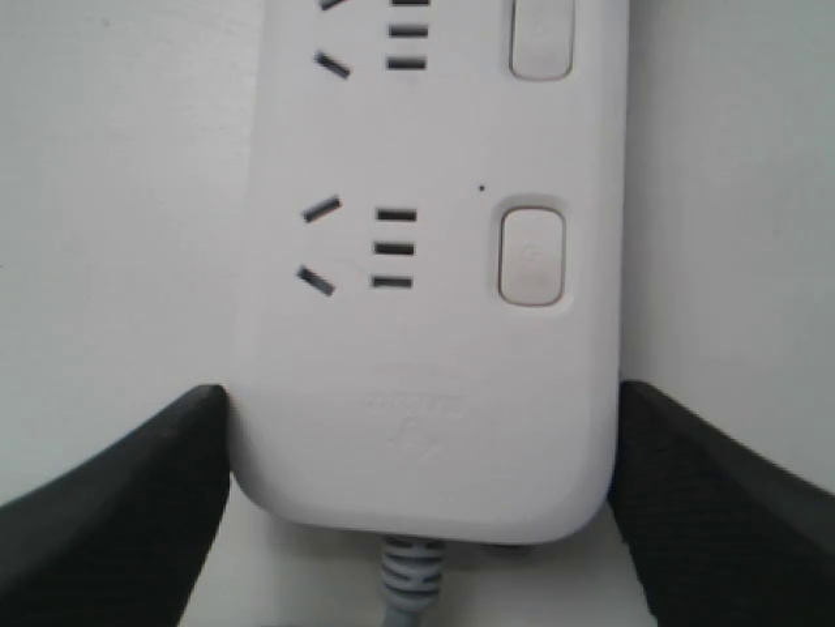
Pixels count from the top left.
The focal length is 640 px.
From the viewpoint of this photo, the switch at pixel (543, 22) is 0.120 meters away.
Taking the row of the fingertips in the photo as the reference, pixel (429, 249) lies above it.
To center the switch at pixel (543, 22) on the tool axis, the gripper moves 0.022 meters to the right and 0.075 meters up.
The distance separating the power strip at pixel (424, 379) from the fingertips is 0.018 meters.
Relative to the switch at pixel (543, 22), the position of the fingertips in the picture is lower.
